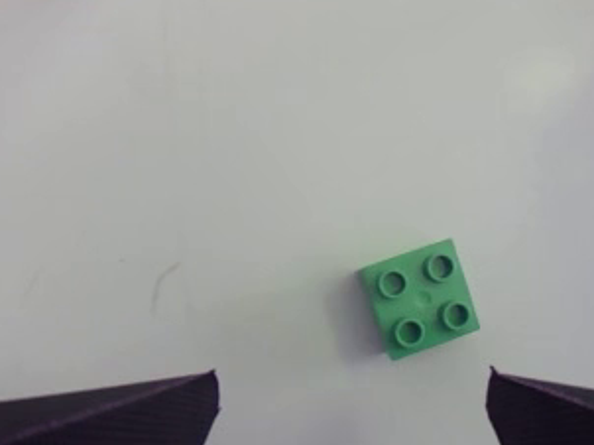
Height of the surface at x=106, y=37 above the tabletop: 0 millimeters.
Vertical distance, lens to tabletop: 158 millimeters.
